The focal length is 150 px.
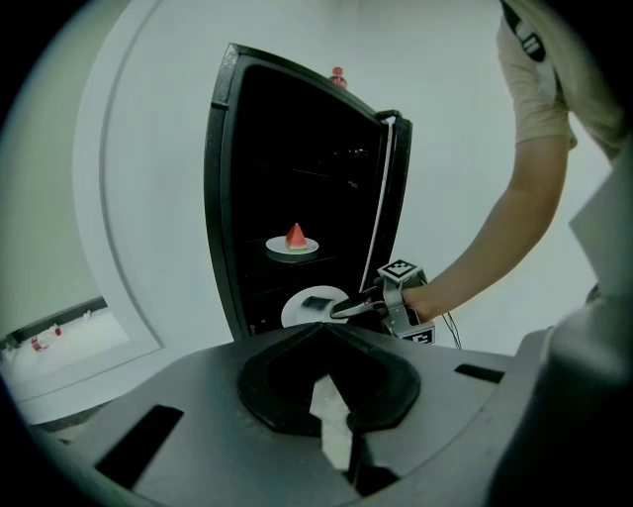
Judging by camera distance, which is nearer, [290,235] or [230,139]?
[230,139]

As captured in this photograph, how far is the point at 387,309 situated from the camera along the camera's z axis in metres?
0.236

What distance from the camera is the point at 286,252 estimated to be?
36.9 centimetres

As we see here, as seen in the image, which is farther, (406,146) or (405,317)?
(406,146)

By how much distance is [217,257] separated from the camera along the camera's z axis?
18.7 centimetres

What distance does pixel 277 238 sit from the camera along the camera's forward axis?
0.465 meters

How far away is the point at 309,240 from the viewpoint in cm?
47.5

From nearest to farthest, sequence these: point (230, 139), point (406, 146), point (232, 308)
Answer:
point (230, 139) → point (232, 308) → point (406, 146)

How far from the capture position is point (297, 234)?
0.393 meters

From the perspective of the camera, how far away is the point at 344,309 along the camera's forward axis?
0.881 feet

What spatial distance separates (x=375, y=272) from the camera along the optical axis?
0.423 m

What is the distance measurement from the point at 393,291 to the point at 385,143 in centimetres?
34.4

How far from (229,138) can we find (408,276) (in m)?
0.336

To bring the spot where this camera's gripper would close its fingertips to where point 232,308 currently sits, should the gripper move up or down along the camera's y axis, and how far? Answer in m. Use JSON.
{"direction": "down", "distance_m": 0.043}

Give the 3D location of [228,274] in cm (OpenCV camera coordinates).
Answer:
(-13.7, 3.4, 20.5)

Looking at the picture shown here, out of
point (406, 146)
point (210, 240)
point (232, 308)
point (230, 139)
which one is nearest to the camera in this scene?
point (230, 139)

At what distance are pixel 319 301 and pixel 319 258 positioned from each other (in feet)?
0.400

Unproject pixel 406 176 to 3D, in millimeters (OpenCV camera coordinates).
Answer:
(215, -185, 313)

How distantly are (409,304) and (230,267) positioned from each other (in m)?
0.287

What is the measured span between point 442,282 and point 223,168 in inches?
14.06

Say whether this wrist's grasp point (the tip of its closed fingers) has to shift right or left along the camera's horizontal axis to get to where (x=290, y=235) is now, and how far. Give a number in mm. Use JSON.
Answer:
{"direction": "left", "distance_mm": 89}

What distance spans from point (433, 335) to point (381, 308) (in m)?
0.098

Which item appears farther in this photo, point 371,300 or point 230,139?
point 371,300

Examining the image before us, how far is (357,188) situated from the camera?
1.243 feet

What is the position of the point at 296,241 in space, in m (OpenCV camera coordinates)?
(-0.061, -0.029, 0.389)

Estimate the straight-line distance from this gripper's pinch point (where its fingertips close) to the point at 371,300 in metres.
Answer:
0.170

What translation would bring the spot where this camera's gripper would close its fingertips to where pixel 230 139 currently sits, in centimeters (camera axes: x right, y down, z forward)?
(-11.8, -19.4, 3.3)
